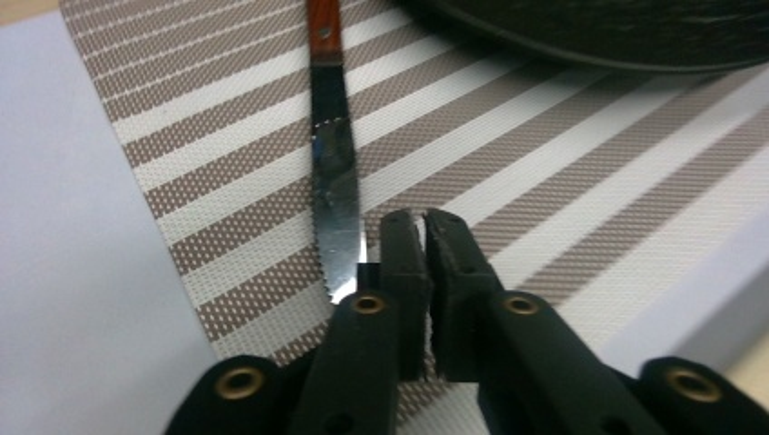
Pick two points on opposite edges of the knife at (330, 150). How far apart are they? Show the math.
Actual size: about 1.4 cm
Endpoints: (313, 153), (354, 148)
Size in pixels = sqrt((354 - 313)^2 + (153 - 148)^2) = 41 px
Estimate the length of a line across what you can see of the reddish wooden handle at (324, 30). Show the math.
Actual size: about 1.2 cm
Endpoints: (308, 32), (339, 30)
Size in pixels = sqrt((339 - 308)^2 + (32 - 30)^2) = 31 px
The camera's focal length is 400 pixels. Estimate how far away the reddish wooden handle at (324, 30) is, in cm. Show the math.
Depth = focal length * actual size / size in pixels = 400 * 1.2 / 31 = 15.5 cm
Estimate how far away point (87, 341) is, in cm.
10.6
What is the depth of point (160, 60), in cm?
15.4
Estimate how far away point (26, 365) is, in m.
0.10
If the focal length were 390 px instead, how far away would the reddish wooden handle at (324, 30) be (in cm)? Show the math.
Depth = focal length * actual size / size in pixels = 390 * 1.2 / 31 = 15.1 cm
